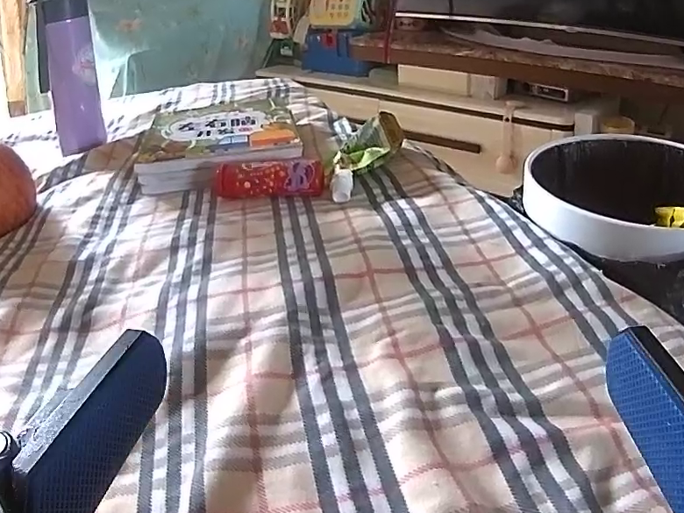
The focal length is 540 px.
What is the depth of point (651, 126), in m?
1.243
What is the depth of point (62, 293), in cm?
31.0
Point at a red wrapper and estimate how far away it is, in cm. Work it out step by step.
Pixel: (267, 181)
Edge pixels: (214, 181), (326, 176)
Span in pixels = sqrt((326 - 214)^2 + (181 - 176)^2) = 112 px
True span ≈ 9.7 cm
Distance = focal length * true span / span in pixels = 540 * 9.7 / 112 = 46.8 cm
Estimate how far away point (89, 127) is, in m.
0.566
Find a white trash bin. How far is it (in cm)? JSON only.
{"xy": [640, 198], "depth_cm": 48.9}
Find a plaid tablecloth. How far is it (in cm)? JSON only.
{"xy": [320, 391], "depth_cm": 24.4}
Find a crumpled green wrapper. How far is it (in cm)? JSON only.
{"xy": [368, 150], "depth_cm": 47.4}
